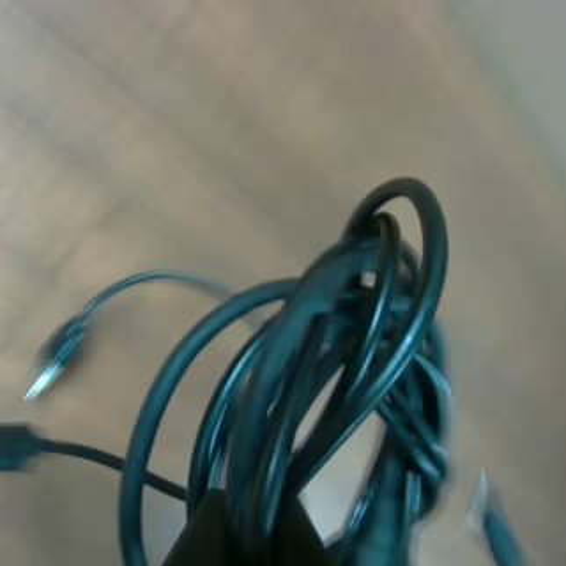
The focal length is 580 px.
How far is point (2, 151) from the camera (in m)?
0.236
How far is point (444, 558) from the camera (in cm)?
37.8
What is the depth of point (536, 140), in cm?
47.0
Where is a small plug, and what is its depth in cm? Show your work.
Pixel: (62, 347)
Opposite edges: (24, 396), (85, 318)
Span in pixels = √((85 - 24)² + (396 - 318)²) = 99 px
Real span ≈ 4.1 cm
Depth = focal length × real span / span in pixels = 580 × 4.1 / 99 = 24.0 cm
